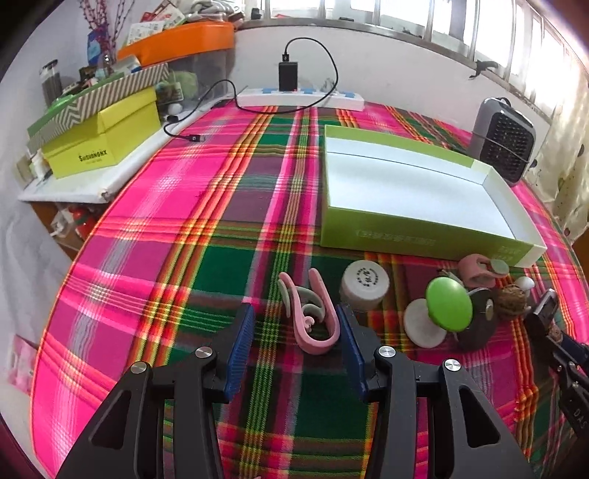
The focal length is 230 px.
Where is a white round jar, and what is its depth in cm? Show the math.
Pixel: (364, 286)
Endpoints: (343, 272), (383, 298)
Apparent span = √((383 − 343)² + (298 − 272)²) = 48 px
True span ≈ 2.6 cm
Distance = focal length × true span ÷ apparent span = 230 × 2.6 ÷ 48 = 12.5 cm
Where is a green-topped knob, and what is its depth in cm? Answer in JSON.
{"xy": [449, 304], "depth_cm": 9.7}
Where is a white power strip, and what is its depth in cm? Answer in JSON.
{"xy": [302, 98], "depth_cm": 36.4}
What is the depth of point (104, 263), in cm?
14.3
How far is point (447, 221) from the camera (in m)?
0.18
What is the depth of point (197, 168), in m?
0.22
